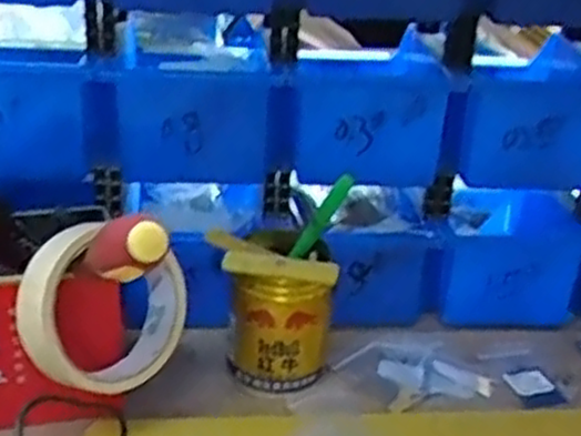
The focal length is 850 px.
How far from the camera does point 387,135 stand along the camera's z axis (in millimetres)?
545

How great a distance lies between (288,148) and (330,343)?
134 mm

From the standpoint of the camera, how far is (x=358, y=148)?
0.546 meters

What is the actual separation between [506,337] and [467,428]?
11.0cm

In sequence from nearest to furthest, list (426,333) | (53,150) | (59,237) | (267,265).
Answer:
1. (59,237)
2. (267,265)
3. (53,150)
4. (426,333)

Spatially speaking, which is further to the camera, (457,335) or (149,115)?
(457,335)

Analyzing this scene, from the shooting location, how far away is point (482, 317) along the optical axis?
0.622 meters

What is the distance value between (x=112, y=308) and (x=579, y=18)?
1.213ft

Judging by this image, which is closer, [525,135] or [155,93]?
[155,93]

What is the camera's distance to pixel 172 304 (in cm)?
48.6

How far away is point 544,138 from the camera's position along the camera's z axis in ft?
1.872

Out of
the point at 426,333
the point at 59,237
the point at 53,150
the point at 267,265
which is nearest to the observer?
the point at 59,237

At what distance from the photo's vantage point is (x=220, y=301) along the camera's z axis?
0.581 meters

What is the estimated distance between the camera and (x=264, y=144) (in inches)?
21.69

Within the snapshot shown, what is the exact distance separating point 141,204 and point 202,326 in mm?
143

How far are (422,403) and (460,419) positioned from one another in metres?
0.027

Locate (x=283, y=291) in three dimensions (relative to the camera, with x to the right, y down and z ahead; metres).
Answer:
(-0.004, 0.043, 0.505)

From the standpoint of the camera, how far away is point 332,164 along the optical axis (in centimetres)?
55.3

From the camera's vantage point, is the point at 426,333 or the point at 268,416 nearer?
the point at 268,416

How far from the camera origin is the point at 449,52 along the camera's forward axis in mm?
553

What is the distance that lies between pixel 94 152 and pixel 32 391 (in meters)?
0.159

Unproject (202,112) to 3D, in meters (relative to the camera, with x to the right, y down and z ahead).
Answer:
(-0.054, -0.065, 0.521)

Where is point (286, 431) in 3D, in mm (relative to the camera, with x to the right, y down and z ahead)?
(-2, 122, 486)
